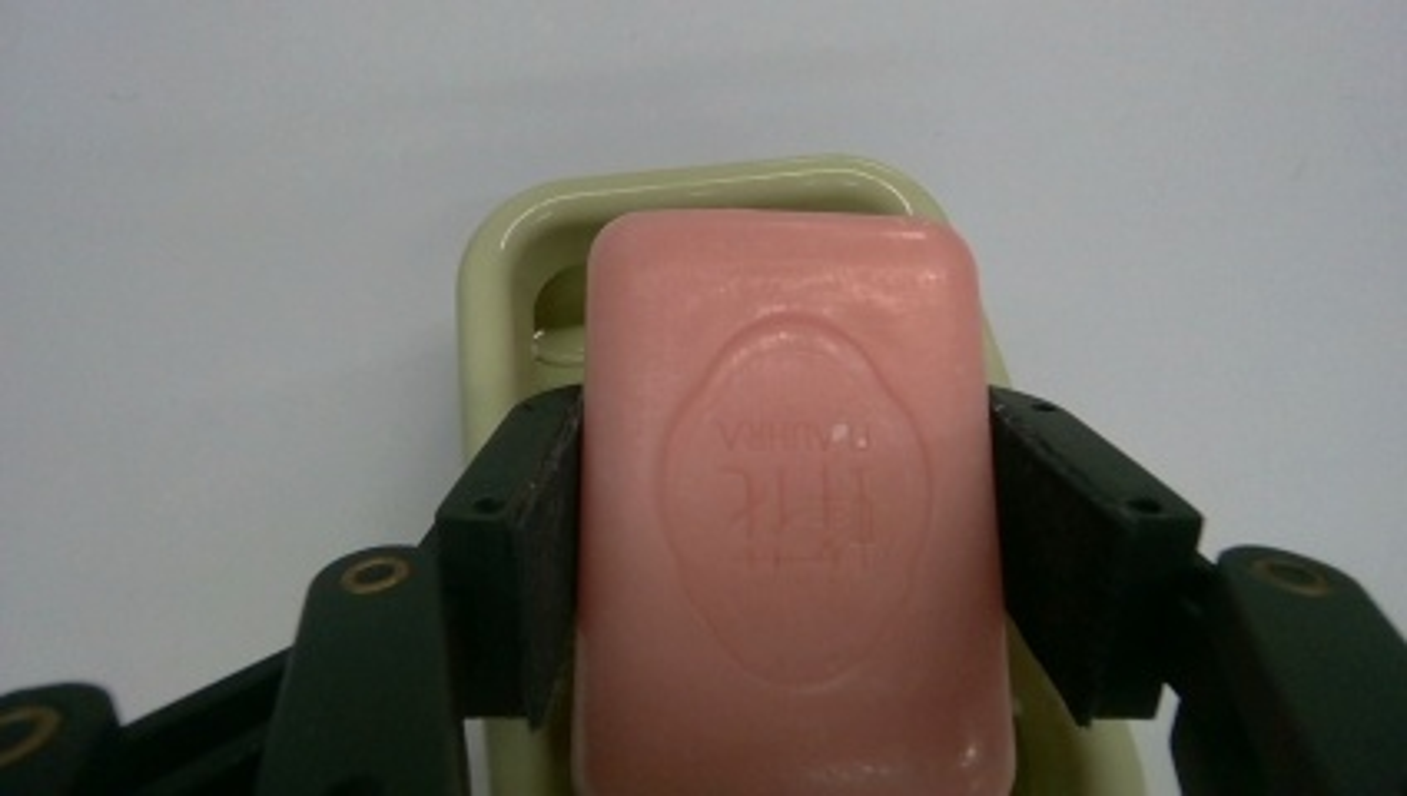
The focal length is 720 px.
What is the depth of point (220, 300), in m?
0.143
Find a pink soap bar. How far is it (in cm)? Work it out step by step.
Pixel: (794, 641)
Endpoints: (585, 502), (993, 502)
Apparent size = 993 − 585 = 408 px
Actual size ≈ 4.7 cm
Depth = focal length × actual size ÷ apparent size = 720 × 4.7 ÷ 408 = 8.3 cm
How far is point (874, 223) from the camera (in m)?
0.089
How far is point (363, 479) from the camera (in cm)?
13.2
